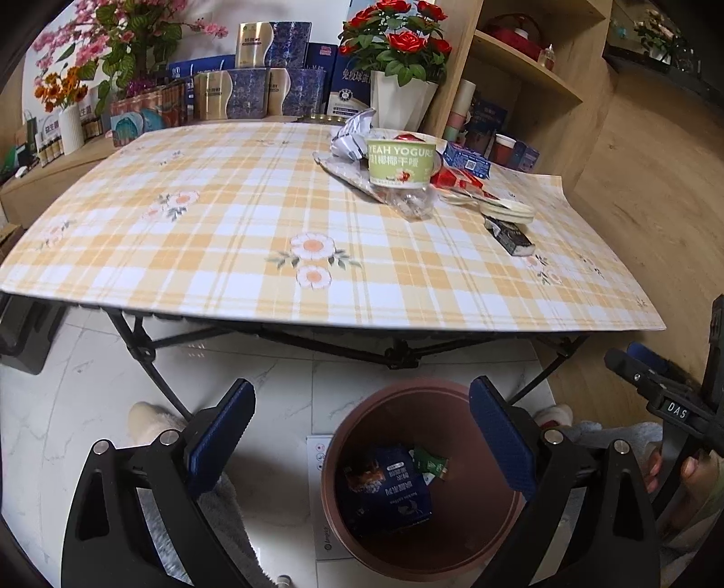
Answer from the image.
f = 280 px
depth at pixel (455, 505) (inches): 13
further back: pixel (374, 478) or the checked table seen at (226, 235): pixel (374, 478)
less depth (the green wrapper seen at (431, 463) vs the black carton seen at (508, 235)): black carton
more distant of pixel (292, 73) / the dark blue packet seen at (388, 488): pixel (292, 73)
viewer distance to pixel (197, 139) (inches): 16
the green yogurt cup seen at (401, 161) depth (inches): 10
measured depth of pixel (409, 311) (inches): 8
